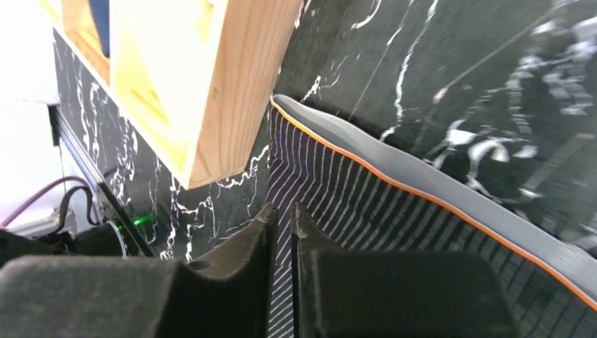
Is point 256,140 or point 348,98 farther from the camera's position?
point 256,140

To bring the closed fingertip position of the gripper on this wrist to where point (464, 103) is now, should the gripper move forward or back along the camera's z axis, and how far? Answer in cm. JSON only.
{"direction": "back", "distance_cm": 2.4}

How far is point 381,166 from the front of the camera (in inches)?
5.99

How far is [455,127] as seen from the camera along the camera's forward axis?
0.424ft

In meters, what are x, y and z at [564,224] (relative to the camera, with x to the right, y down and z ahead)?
(0.100, 0.020, 0.113)

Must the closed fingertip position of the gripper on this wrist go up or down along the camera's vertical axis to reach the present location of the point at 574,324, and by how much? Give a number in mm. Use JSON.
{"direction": "down", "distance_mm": 40}

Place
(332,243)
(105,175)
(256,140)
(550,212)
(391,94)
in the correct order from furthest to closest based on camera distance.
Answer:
(105,175)
(256,140)
(391,94)
(550,212)
(332,243)

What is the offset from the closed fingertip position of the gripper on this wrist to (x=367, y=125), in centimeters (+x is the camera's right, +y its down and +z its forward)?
(4.3, -4.1, 0.7)

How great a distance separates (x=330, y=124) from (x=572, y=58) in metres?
0.100

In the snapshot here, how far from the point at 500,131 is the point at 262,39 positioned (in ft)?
0.391

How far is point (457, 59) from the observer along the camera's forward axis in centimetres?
12.3

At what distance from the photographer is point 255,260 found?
0.084 m

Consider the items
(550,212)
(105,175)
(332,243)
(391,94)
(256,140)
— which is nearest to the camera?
(332,243)

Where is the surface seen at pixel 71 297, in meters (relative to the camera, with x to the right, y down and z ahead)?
(-0.023, 0.013, 0.031)

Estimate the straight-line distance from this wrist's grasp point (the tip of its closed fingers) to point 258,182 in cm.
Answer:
8.0

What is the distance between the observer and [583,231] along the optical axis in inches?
4.34

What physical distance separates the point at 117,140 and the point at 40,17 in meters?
0.253

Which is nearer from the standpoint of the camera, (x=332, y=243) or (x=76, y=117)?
(x=332, y=243)

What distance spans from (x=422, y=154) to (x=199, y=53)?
13.4 centimetres

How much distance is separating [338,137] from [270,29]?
0.067 metres

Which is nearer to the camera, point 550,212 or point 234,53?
point 550,212

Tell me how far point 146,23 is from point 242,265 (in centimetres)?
17.3

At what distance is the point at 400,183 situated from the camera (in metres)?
0.147

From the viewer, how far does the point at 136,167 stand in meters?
0.373

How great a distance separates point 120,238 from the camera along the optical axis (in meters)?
0.439

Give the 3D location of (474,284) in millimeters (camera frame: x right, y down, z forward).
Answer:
(19, 12, 32)

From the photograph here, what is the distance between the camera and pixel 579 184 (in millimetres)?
108
